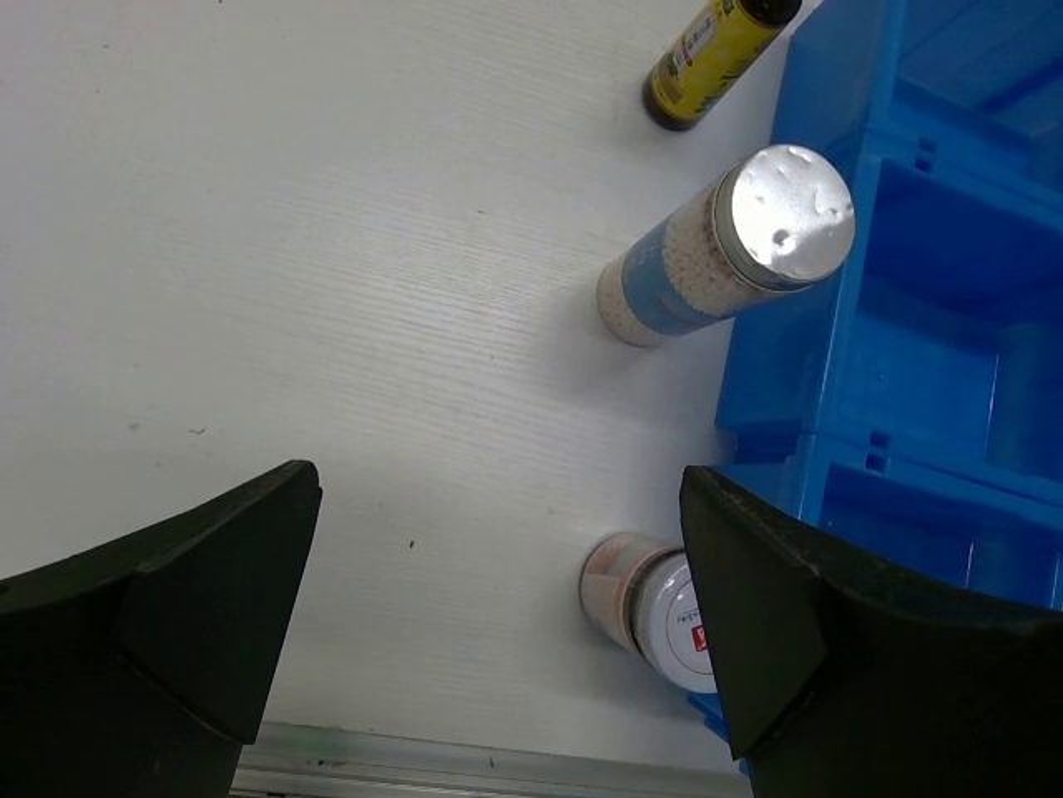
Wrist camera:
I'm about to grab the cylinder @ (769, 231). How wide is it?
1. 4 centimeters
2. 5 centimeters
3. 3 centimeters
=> 2. 5 centimeters
